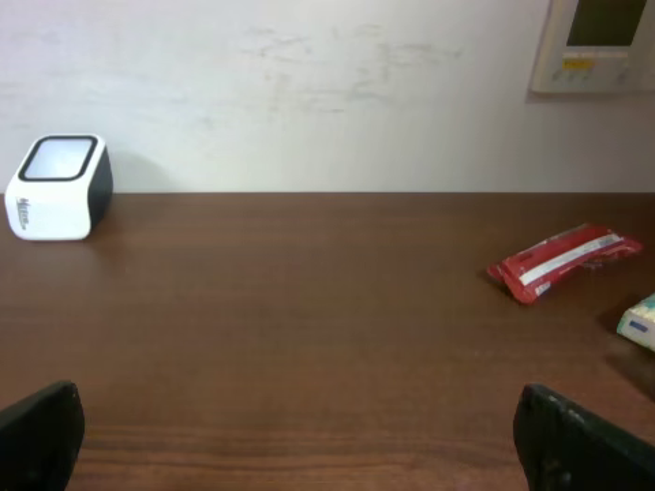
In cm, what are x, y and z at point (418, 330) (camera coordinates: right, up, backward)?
(7.6, -7.2, -38.1)

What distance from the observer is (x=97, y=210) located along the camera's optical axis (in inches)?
20.14

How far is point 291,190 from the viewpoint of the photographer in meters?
0.626

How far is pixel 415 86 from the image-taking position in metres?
0.565

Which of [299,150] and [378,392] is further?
[299,150]

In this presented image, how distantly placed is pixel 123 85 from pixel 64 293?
11.24 inches

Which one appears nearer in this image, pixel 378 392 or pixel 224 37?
pixel 378 392

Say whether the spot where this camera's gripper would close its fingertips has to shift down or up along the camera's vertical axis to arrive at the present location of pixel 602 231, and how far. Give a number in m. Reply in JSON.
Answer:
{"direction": "up", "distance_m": 0.050}

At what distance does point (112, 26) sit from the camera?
19.96 inches

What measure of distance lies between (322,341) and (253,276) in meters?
0.114

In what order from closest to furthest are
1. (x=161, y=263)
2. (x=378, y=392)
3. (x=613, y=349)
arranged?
(x=378, y=392) < (x=613, y=349) < (x=161, y=263)

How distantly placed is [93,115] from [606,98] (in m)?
0.666

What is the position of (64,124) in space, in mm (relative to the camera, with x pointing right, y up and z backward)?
(-345, 159, -554)

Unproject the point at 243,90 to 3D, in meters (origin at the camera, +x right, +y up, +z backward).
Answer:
(-0.107, 0.197, -0.555)

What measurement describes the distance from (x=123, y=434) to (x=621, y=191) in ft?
2.328

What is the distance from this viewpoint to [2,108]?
535mm

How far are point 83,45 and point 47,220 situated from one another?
0.220 m

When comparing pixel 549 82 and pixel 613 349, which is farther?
pixel 549 82

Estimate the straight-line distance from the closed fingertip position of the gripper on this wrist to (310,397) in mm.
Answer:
228

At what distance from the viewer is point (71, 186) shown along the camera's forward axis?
1.527 feet

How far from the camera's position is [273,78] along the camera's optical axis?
0.550 m

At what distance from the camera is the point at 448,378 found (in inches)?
13.18

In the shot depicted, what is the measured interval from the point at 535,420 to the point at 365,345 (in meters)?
0.275

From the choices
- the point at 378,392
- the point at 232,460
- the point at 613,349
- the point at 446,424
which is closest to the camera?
the point at 232,460

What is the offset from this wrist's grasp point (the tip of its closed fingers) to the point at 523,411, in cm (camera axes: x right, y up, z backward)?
(4.8, 0.0, -0.1)

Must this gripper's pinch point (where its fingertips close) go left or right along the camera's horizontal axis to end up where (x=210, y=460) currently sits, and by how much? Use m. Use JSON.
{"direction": "left", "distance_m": 0.064}

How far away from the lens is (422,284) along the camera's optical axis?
17.38 inches
